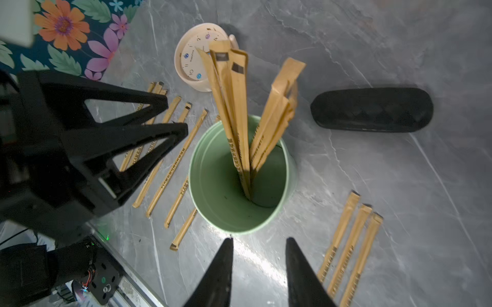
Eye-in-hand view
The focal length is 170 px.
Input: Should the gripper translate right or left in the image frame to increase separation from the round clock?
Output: right
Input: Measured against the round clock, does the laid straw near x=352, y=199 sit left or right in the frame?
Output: right
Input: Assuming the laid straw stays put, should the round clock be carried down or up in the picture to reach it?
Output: down
